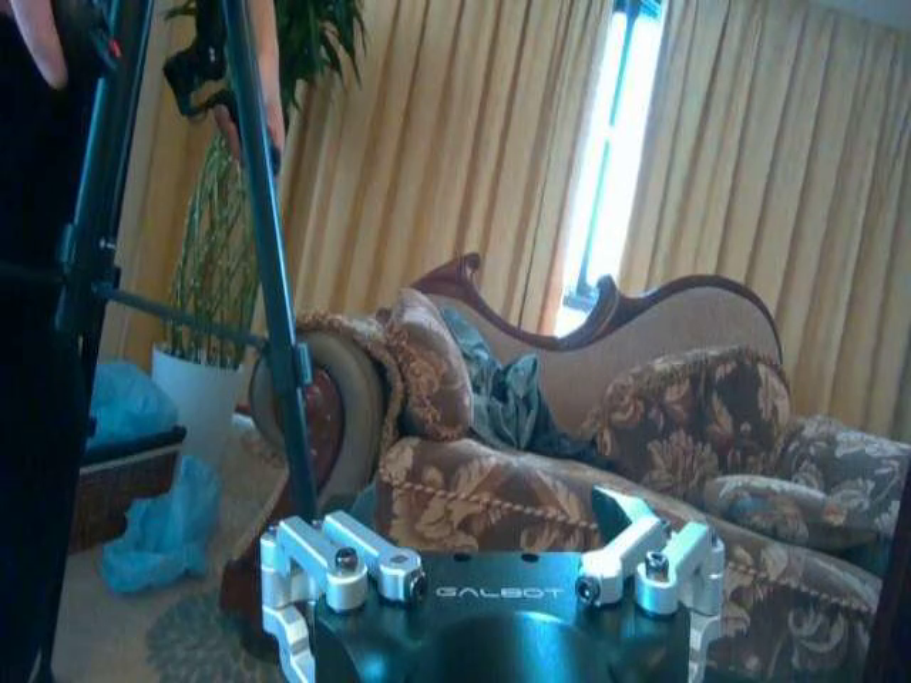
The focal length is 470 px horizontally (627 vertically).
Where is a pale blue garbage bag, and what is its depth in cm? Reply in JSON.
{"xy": [160, 548], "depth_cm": 122.1}
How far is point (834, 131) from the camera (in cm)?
253.4
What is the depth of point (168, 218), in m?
2.390
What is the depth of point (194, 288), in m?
1.772
